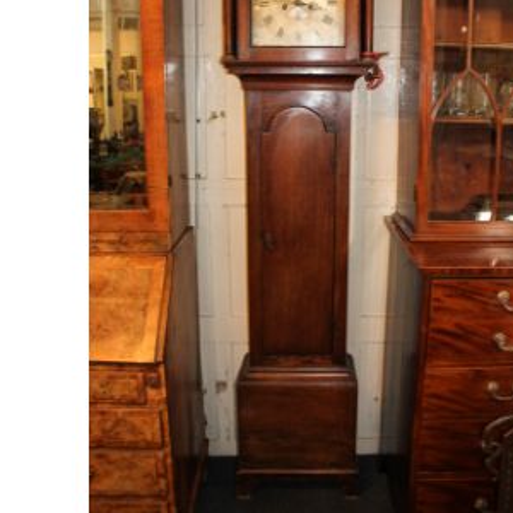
Question: What's the z-distance of the oak clock case at (300,161) from the camera?
Answer: approximately 2.75 m

Question: What depth would a depth sensor at the camera report for the mirror panel?
Answer: approximately 2.52 m

Question: Does the spot at pixel (382,315) appear deeper in the image than the spot at pixel (483,11)? True or false?
Answer: true

Question: Check whether the distance from the camera to the spot at pixel (229,216) is below 6 m. True or false?
Answer: true

Question: How far does the camera sit from the clock plinth base?
Answer: approximately 2.86 m

